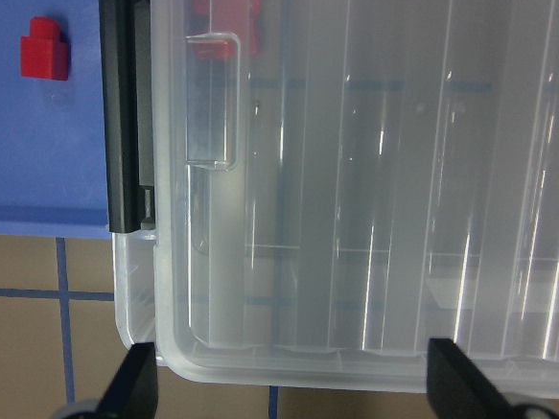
From the viewpoint of someone looking back toward the camera, is the red block at (44, 55) on their left or right?
(A) right
(B) left
=> (A) right
Suppose another picture is butted against this photo's right edge. Is the lid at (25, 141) nearer that shared border than the opposite edge?
(A) yes
(B) no
=> (B) no
